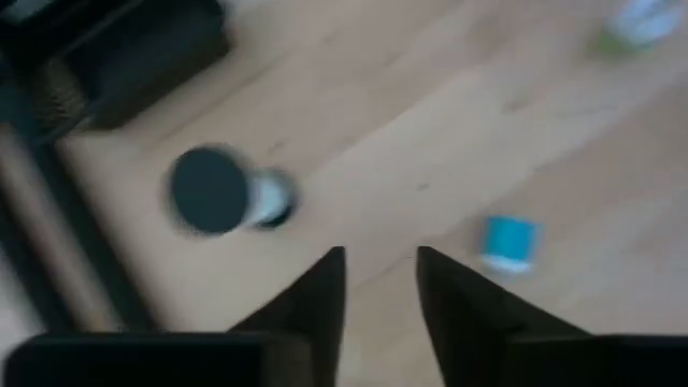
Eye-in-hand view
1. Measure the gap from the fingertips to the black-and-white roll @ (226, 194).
It measures 95 millimeters.
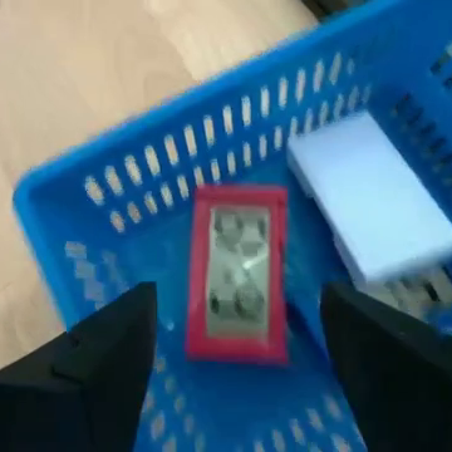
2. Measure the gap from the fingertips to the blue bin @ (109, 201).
It measures 55 millimeters.
